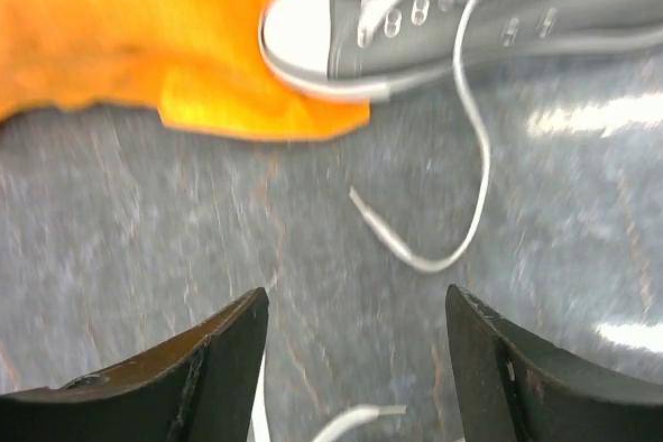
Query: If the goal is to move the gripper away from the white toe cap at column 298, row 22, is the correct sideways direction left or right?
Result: Right.
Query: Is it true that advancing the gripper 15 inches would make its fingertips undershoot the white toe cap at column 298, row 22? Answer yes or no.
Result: No.
